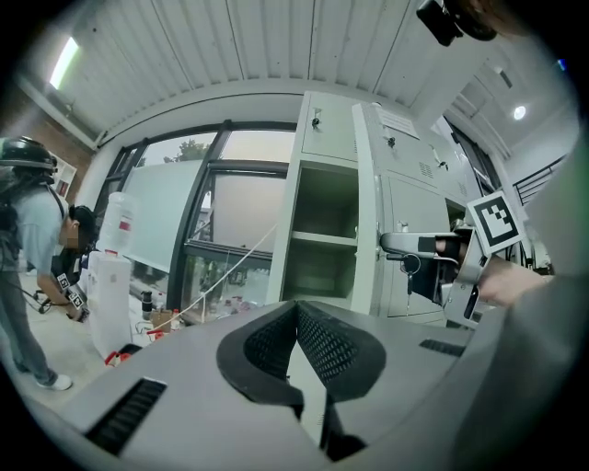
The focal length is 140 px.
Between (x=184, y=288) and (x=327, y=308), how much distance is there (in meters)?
1.532

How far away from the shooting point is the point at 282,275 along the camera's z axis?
326mm

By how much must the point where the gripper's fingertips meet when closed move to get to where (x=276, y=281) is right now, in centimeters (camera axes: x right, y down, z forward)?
(-5.0, 6.2, 21.3)

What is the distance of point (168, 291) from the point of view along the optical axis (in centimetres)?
95.5

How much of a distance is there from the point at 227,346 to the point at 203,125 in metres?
2.489

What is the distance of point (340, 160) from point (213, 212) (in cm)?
127.0

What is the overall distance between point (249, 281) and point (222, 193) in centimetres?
90.2

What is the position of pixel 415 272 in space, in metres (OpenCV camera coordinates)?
(0.183, 0.059, 0.167)

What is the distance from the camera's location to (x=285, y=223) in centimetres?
35.3

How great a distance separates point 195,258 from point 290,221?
124.3 cm

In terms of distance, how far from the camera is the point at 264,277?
1134mm

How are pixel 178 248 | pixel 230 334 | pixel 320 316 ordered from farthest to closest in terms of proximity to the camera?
pixel 178 248
pixel 320 316
pixel 230 334

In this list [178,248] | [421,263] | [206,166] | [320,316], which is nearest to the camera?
[320,316]

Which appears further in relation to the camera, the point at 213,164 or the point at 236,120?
the point at 236,120

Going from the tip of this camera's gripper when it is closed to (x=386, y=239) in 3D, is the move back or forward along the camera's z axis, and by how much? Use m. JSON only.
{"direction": "forward", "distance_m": 0.070}

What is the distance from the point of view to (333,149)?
410 millimetres

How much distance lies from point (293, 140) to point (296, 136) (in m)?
1.254

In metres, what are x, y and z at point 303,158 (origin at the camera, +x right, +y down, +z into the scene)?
(0.028, -0.233, 0.398)

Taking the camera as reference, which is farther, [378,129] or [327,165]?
[378,129]

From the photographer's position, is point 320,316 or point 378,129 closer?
point 320,316

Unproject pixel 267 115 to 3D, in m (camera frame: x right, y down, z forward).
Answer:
(-0.325, -1.443, 1.371)

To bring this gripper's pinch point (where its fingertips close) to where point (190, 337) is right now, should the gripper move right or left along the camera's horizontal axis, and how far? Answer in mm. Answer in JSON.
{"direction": "left", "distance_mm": 61}

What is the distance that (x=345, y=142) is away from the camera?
420 mm

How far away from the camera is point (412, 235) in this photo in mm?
148

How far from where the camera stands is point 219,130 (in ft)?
4.480

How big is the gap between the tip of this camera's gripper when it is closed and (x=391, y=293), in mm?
346

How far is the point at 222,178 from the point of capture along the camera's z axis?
52.31 inches
